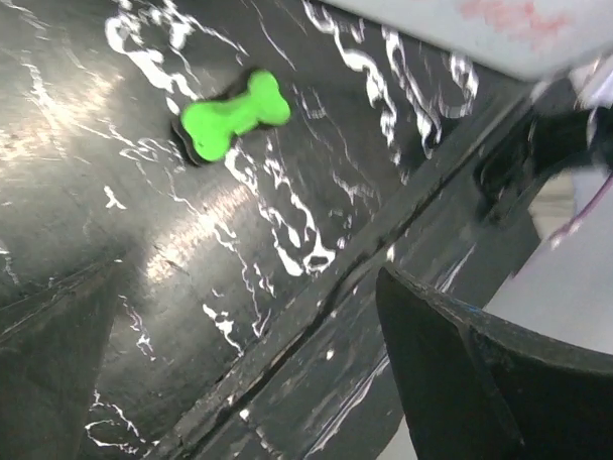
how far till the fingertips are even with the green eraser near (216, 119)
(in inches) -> roughly 5.2 inches
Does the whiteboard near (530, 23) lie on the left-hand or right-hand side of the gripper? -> right
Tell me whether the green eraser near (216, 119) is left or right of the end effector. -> left
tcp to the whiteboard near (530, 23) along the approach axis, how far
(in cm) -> roughly 20.6 centimeters
